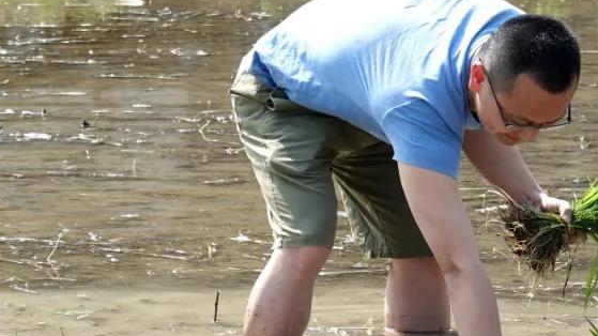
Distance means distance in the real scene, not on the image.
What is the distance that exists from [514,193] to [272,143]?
643 millimetres

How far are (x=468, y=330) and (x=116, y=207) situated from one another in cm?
364

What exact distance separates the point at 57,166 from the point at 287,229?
370 cm

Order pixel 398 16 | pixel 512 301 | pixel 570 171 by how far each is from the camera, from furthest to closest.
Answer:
pixel 570 171 → pixel 512 301 → pixel 398 16

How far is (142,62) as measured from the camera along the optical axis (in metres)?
15.1

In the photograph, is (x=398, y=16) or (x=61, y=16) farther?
(x=61, y=16)

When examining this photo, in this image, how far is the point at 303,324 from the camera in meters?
7.79

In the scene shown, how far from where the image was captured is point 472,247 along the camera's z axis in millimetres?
6899

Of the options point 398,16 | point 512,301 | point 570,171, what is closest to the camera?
point 398,16

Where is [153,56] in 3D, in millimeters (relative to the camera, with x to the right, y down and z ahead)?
(-735, -565, 15453)

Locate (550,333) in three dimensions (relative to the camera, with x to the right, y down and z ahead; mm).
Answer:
(667, 439, 8088)

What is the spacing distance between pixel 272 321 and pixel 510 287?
60.0 inches

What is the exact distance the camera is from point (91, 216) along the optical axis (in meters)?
10.2

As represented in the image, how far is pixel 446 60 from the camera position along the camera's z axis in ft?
22.6

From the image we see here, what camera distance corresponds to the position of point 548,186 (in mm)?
10723

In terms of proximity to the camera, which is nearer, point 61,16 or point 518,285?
point 518,285

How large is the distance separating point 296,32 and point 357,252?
2106mm

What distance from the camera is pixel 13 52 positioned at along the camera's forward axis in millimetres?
15519

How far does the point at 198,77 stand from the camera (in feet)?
47.4

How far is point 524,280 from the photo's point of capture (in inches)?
358

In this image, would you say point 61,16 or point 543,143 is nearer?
point 543,143

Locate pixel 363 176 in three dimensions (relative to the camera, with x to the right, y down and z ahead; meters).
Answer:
(0.17, 0.02, 8.13)

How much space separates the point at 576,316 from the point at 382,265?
1237mm
